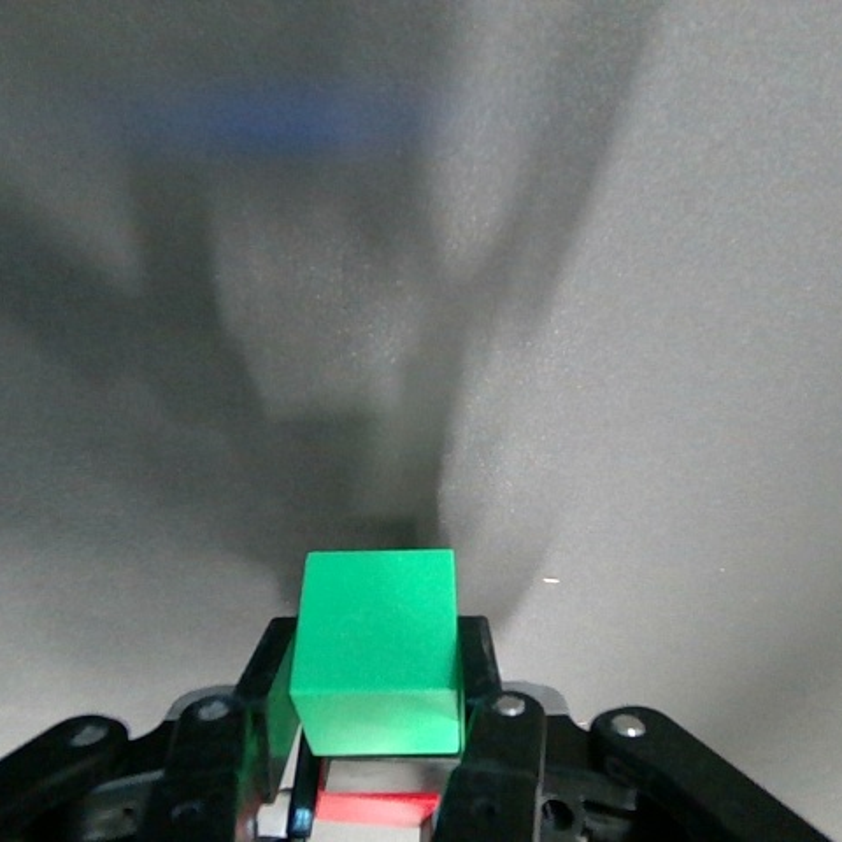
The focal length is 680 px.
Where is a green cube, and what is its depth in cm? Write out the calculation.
Location: (376, 656)
Edge pixels: (373, 550), (377, 754)
Size in the image = √((377 − 373)² + (754 − 550)²) = 204 px
Actual size ≈ 4.5 cm
Depth = focal length × actual size / size in the image = 680 × 4.5 / 204 = 15.0 cm
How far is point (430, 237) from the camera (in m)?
0.132
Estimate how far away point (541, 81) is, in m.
0.114
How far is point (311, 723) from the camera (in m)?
0.143
